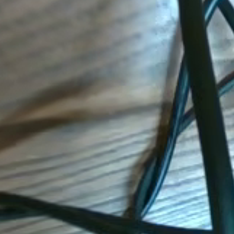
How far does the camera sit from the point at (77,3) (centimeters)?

Roughly 18.4 centimeters

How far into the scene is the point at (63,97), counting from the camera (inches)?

Roughly 7.6 inches

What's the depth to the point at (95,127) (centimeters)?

Roughly 19.6 centimeters

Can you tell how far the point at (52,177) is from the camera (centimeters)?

Roughly 20.2 centimeters

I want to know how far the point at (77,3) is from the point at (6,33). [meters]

Roughly 0.027 meters

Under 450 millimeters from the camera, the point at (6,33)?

Yes

